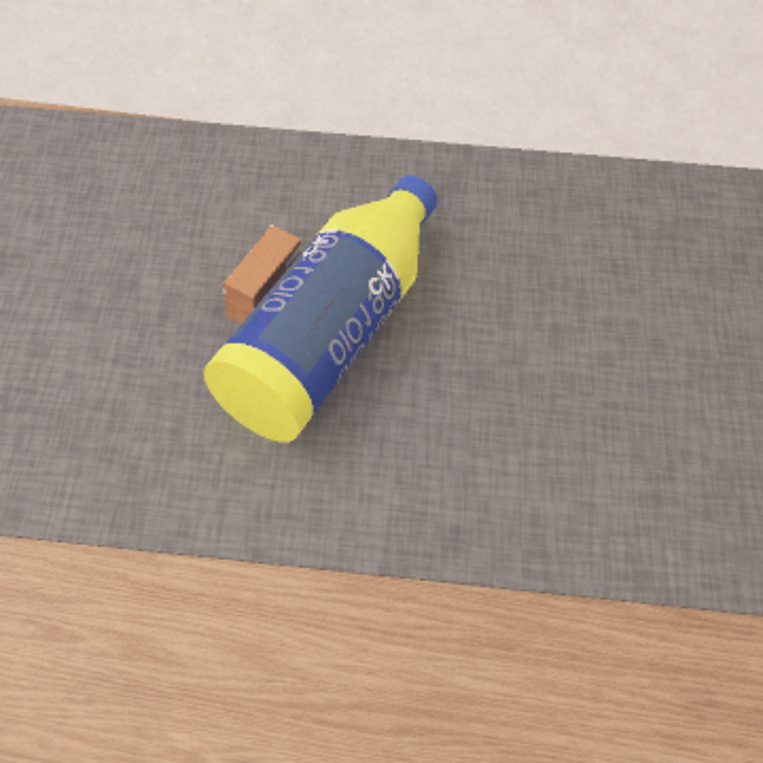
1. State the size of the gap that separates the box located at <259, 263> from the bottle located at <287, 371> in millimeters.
7
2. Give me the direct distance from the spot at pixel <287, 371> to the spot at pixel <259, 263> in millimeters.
100
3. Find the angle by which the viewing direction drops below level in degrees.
57
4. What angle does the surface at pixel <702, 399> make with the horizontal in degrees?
0
